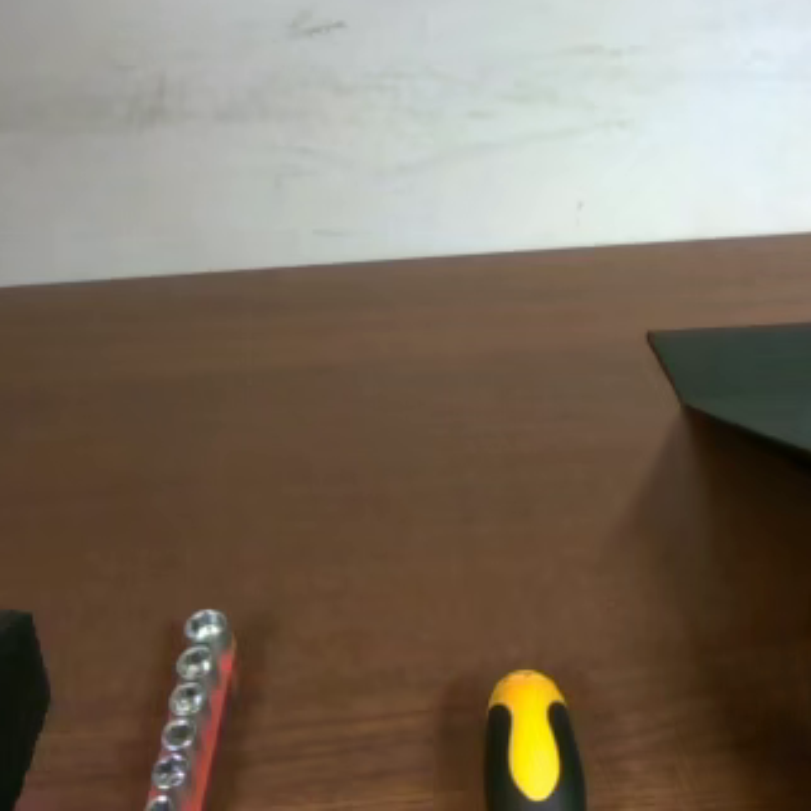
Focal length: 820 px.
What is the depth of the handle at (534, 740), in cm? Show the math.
Actual size ≈ 2.6 cm
Edges: (487, 740), (575, 740)
Apparent size = 575 − 487 = 88 px
Depth = focal length × actual size / apparent size = 820 × 2.6 / 88 = 24.2 cm
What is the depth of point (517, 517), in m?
0.365
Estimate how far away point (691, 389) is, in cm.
44.7
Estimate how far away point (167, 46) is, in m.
0.527
